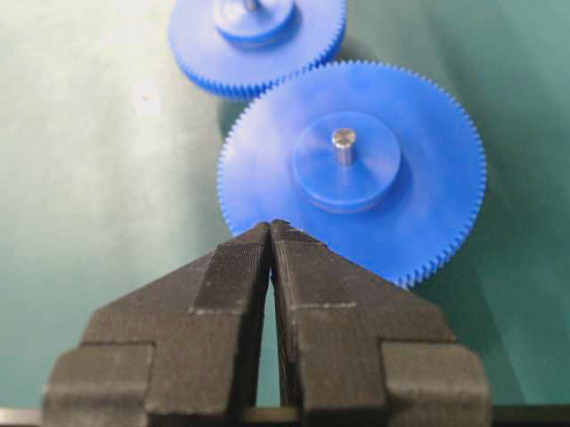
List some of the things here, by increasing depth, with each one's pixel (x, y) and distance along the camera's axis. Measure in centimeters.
1. metal peg: [343, 139]; 29.2 cm
2. blue plastic gear: [378, 164]; 30.4 cm
3. blue plastic gear: [230, 51]; 36.9 cm

